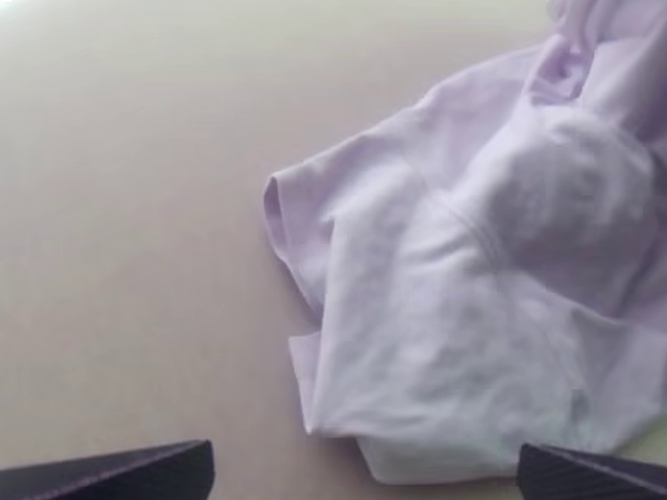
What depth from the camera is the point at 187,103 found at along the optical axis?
0.303 m

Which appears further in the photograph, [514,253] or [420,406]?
[514,253]

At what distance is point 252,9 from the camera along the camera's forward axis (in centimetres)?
34.7

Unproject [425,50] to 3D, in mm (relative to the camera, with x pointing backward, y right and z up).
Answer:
(-345, 62, 141)

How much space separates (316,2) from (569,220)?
244 millimetres

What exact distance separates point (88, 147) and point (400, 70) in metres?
0.202

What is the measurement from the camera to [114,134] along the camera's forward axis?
0.947 ft

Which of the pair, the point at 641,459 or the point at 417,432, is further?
the point at 641,459

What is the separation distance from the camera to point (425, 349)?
212 millimetres

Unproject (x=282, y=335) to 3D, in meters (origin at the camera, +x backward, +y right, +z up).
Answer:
(-0.247, -0.024, -0.041)

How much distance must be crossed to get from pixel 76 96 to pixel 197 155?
0.102m

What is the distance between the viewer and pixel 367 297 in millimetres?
222

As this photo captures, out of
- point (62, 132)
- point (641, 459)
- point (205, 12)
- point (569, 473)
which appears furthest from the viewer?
point (205, 12)

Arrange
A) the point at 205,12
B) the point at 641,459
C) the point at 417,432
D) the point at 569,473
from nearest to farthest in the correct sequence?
1. the point at 569,473
2. the point at 417,432
3. the point at 641,459
4. the point at 205,12

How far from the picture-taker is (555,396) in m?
0.214

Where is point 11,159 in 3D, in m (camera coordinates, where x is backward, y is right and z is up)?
(-0.276, -0.198, 0.062)

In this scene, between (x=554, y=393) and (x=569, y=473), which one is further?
(x=554, y=393)

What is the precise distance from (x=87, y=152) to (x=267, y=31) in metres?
0.145

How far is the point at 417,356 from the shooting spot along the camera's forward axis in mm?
211

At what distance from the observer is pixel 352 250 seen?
0.760 ft

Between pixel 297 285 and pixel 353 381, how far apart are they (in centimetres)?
6.4

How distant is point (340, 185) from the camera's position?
0.266 metres

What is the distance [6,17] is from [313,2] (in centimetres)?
24.8
